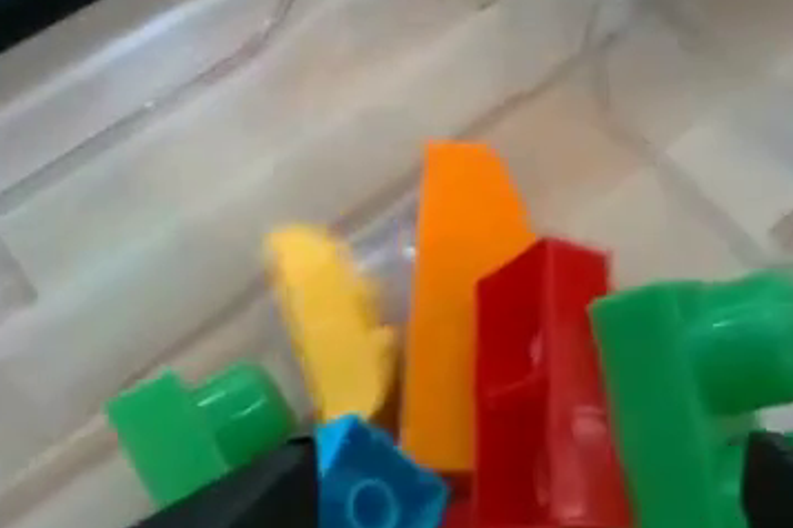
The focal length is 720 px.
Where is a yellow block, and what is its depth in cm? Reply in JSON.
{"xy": [343, 340], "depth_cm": 18.5}
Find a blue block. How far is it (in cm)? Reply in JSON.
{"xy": [383, 495], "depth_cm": 15.6}
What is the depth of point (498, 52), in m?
0.262
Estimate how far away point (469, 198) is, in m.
0.200
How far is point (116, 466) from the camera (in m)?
0.209
